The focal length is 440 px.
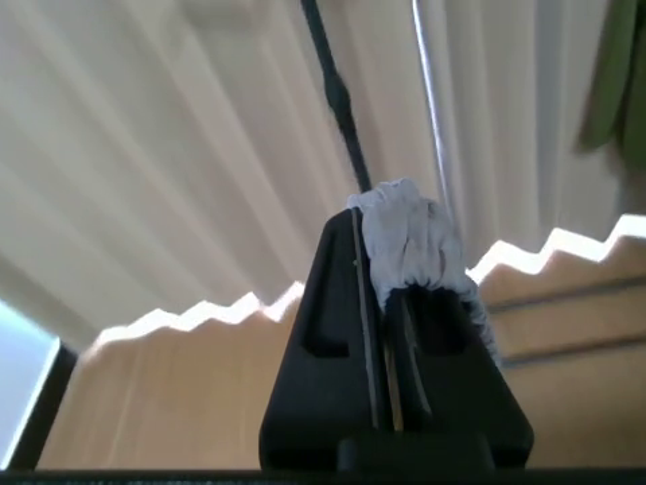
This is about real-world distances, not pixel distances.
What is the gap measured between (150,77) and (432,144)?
2.004 feet

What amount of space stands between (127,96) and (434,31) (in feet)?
2.03

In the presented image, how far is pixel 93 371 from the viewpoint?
1633 mm

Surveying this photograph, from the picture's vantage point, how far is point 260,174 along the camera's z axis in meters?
1.05

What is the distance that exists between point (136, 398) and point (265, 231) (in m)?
0.76

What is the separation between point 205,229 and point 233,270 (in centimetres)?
19.3

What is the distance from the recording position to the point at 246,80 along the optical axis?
88.5cm

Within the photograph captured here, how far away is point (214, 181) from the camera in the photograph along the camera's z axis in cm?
110.1

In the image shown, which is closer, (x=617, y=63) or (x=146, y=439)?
(x=617, y=63)

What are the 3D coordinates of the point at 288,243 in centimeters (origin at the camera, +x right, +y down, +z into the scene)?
(-9.5, 0.2, 126.9)

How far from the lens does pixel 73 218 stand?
1181mm

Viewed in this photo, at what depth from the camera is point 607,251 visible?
121.2 centimetres

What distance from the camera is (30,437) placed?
1.47m

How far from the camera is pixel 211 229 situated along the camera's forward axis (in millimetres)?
1228

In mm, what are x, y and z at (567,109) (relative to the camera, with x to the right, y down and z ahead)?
(532, -289, 944)

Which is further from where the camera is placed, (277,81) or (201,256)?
(201,256)

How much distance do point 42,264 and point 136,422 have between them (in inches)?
22.72

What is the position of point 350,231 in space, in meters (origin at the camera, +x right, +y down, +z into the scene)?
(0.007, -0.003, 0.117)

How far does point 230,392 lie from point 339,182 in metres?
0.76

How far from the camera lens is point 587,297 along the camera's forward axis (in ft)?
3.81

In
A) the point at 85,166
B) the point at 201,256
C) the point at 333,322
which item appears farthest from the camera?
the point at 201,256

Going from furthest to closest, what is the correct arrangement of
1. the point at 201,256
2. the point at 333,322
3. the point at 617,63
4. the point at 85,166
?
the point at 201,256
the point at 85,166
the point at 617,63
the point at 333,322

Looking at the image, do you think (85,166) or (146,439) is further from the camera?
(146,439)
